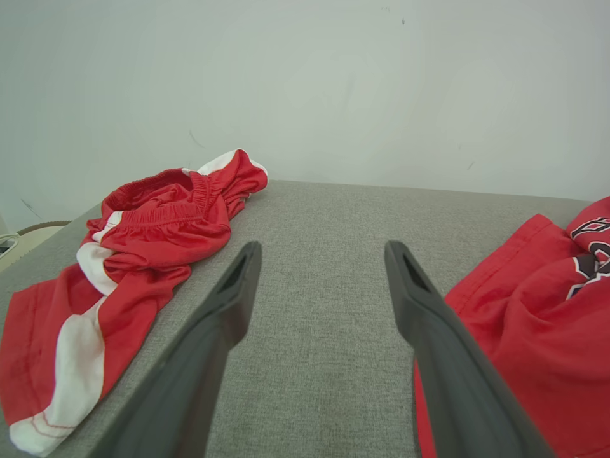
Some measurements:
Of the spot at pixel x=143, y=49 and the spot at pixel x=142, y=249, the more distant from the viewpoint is the spot at pixel x=143, y=49.
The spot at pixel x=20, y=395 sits 0.182 m from the camera.
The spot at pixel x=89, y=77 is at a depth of 0.583 m.
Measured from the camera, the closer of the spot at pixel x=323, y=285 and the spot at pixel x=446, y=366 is the spot at pixel x=446, y=366.
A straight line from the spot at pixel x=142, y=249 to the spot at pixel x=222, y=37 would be 0.456 m long.
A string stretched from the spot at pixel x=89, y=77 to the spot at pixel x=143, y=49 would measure 0.126 m.
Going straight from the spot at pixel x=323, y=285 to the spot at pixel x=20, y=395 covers 0.206 m.
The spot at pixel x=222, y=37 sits 0.537 m from the camera.
